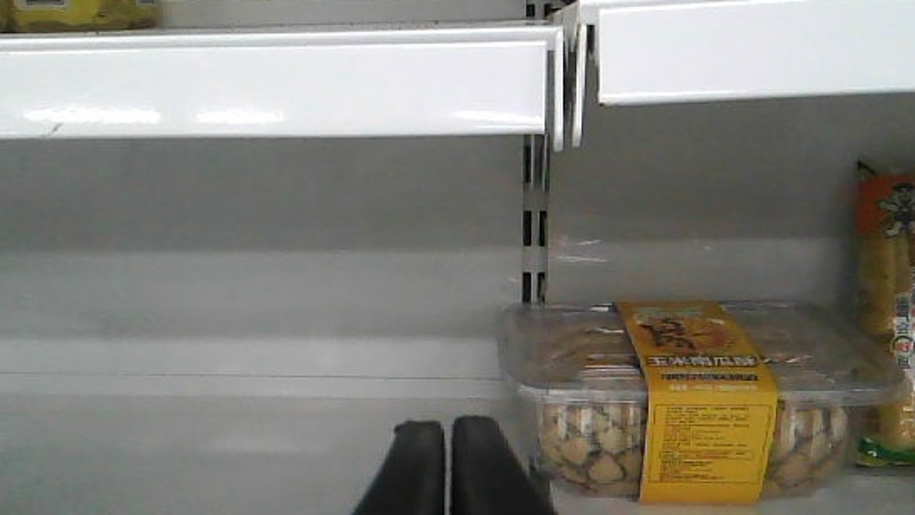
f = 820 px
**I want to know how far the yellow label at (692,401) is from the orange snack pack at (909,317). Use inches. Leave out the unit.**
7.1

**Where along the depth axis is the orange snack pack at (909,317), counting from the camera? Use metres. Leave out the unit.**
0.545

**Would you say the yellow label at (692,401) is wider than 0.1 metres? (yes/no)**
no

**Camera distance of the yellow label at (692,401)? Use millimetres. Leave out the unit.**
477

